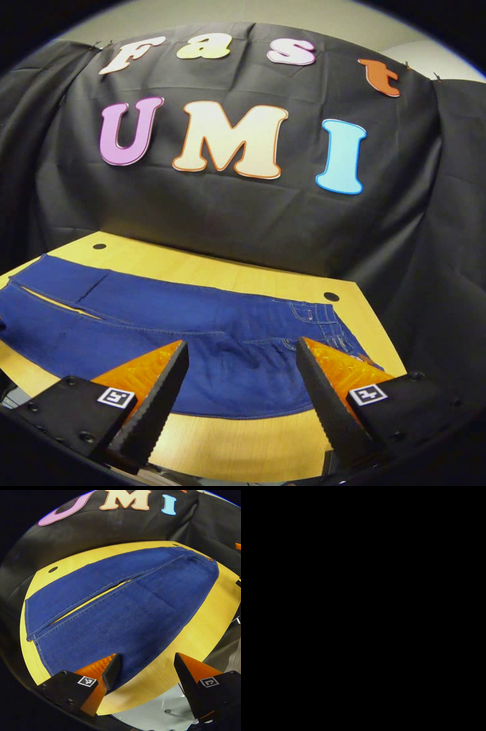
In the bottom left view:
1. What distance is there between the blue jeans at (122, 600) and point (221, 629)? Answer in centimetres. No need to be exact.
about 25 cm
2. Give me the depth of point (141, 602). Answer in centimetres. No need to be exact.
about 23 cm
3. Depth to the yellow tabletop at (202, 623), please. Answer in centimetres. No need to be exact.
about 18 cm
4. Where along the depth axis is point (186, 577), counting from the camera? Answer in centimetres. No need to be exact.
about 28 cm
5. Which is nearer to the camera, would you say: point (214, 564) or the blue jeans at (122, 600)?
the blue jeans at (122, 600)
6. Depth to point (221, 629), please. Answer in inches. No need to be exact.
about 6 in
